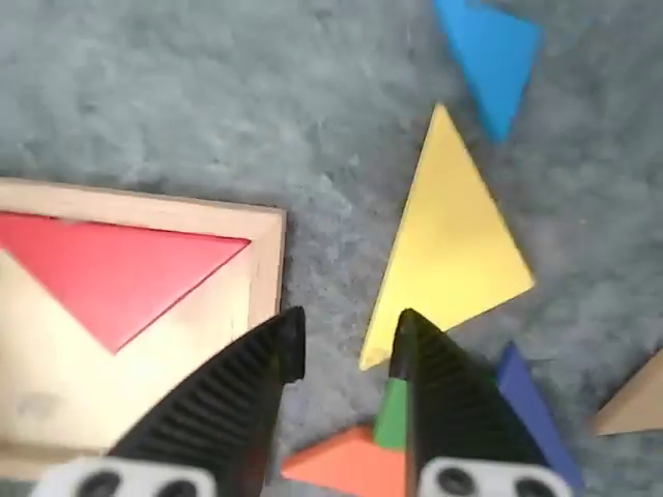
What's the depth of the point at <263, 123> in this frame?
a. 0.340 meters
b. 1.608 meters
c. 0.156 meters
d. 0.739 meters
c.

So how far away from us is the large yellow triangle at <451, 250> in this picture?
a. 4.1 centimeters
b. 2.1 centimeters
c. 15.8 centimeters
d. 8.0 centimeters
c.

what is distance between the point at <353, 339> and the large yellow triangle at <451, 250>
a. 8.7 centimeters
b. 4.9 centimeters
b.

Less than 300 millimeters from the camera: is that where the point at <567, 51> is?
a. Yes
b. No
a.

